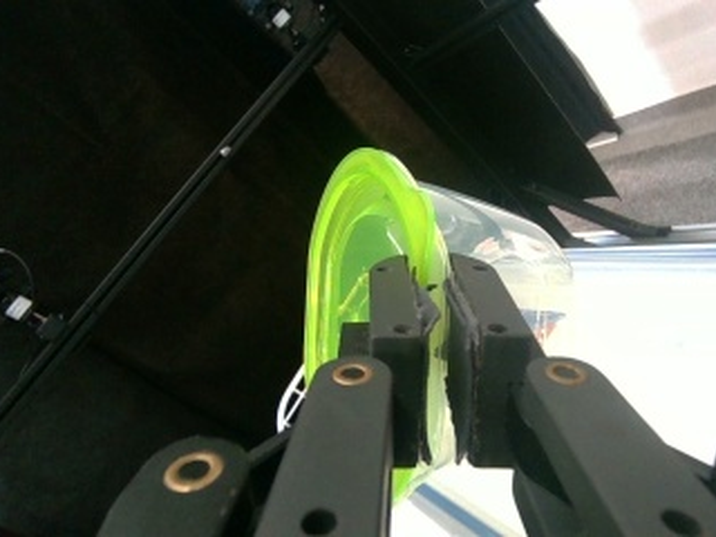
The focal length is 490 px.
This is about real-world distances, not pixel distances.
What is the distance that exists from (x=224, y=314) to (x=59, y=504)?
1.746 feet

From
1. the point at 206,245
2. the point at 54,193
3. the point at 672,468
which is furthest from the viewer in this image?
the point at 206,245

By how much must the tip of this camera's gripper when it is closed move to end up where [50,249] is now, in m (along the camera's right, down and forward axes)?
(-0.665, -0.047, 0.952)

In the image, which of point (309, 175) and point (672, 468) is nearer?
point (672, 468)

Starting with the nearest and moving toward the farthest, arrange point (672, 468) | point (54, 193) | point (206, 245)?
point (672, 468) < point (54, 193) < point (206, 245)

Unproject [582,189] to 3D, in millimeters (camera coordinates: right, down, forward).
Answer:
(669, -236, 1405)

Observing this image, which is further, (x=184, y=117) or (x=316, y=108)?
(x=316, y=108)

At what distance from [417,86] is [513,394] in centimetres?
143.0

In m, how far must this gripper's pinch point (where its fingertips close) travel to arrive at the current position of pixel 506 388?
0.036

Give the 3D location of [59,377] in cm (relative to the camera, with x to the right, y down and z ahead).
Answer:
(-65.9, 24.1, 111.1)

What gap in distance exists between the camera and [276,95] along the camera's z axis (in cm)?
122.5

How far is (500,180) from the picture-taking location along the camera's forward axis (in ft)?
4.914

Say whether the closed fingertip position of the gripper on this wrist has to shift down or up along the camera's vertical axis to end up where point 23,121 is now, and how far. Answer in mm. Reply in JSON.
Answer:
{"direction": "up", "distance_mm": 307}

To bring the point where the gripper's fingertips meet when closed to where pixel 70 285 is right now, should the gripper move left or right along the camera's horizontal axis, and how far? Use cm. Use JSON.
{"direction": "left", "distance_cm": 63.3}

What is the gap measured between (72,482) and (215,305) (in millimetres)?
489

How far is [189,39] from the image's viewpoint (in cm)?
117.2

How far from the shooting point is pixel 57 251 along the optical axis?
107.0cm

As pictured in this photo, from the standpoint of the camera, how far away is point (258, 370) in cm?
131.9

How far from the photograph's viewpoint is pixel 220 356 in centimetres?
127.4

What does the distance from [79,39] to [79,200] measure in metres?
0.342

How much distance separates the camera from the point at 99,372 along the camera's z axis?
3.788 ft

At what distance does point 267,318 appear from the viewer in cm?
132.5

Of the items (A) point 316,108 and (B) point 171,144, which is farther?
(A) point 316,108

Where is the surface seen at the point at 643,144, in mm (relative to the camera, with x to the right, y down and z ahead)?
(984, -428, 1612)

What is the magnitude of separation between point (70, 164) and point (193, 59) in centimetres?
37.1

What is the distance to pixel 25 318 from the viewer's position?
40.23 inches

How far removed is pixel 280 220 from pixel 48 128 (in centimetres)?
54.9
